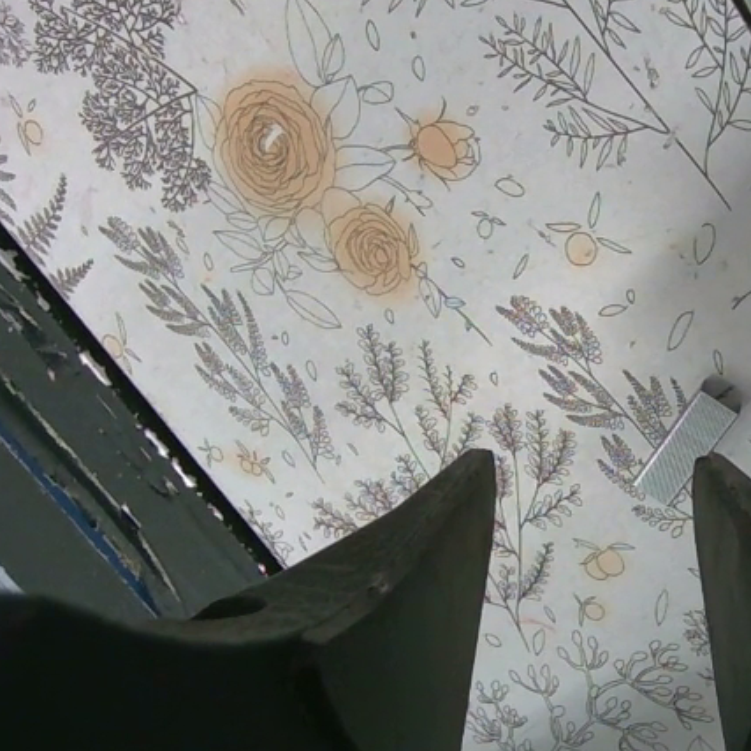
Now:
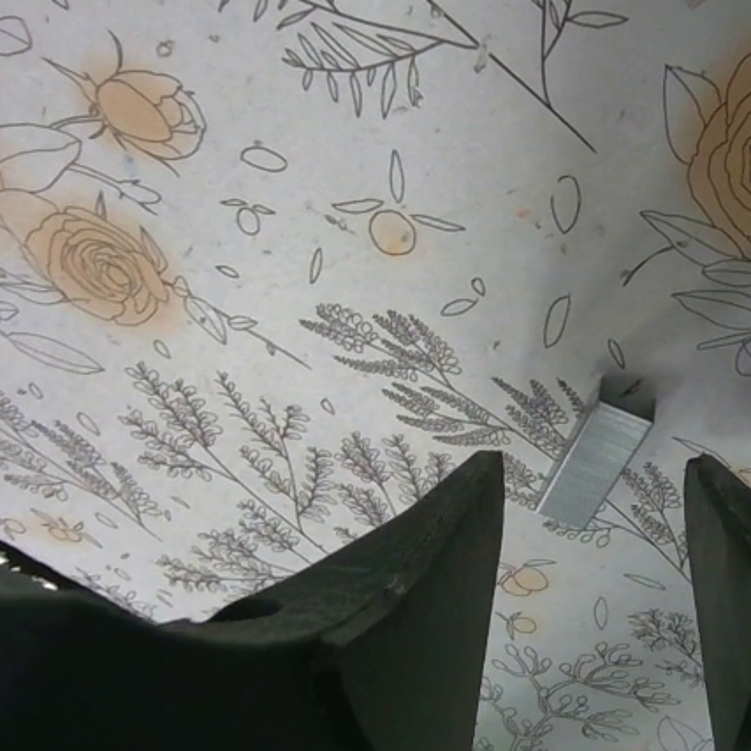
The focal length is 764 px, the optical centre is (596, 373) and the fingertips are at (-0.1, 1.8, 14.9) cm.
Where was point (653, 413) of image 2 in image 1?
[737, 416]
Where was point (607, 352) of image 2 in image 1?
[711, 360]
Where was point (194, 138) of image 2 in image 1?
[469, 167]
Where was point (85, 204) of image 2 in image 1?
[380, 203]
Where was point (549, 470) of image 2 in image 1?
[648, 457]
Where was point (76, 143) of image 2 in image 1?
[392, 162]
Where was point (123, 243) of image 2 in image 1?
[394, 233]
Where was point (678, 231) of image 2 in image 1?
out of view
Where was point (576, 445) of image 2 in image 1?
[671, 437]
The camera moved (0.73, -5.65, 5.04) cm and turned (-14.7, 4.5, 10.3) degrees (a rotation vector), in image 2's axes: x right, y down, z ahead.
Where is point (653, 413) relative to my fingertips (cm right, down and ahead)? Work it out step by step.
Same point in image 1: (737, 416)
Lens distortion: small
With the camera's turn undone = (737, 416) rotated by (14.7, -4.5, -10.3) degrees = (666, 198)
Shift in y = 198 - 413 = -215 px
Pixels from centre = 198 - 373 = -175 px
Depth = (focal length * move down - pixels from centre * move ahead) / shift = (764 * (-5.65) - (-175) * 5.04) / (-215) = (-4316.6 - (-882)) / (-215) = -3434.6 / (-215) = 16.0 cm
Right of the camera = (x - centre x) * depth / focal length = (653 - 596) * 16.0 / 764 = 1.2 cm
Down from the camera = (y - centre y) * depth / focal length = (413 - 373) * 16.0 / 764 = 0.8 cm
Offset = (right, down, depth) - fingertips = (1.2, 0.8, 16.0) - (-0.1, 1.8, 14.9) = (1.3, -1.0, 1.1) cm
If I closed now, would that point be between the fingertips? maybe
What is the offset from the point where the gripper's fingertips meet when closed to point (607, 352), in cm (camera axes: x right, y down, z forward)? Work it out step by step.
Same point in image 1: (711, 360)
Lens distortion: small
With the camera's turn undone = (711, 360) rotated by (14.7, -4.5, -10.3) degrees = (631, 145)
Shift in y = 145 - 352 = -207 px
Pixels from centre = 145 - 373 = -228 px
Depth = (focal length * move down - pixels from centre * move ahead) / shift = (764 * (-5.65) - (-228) * 5.04) / (-207) = (-4316.6 - (-1149.12)) / (-207) = -3167.48 / (-207) = 15.3 cm
Right of the camera = (x - centre x) * depth / focal length = (607 - 596) * 15.3 / 764 = 0.2 cm
Down from the camera = (y - centre y) * depth / focal length = (352 - 373) * 15.3 / 764 = -0.4 cm
Offset = (right, down, depth) - fingertips = (0.2, -0.4, 15.3) - (-0.1, 1.8, 14.9) = (0.3, -2.2, 0.4) cm
If I closed now, would that point be between the fingertips? no
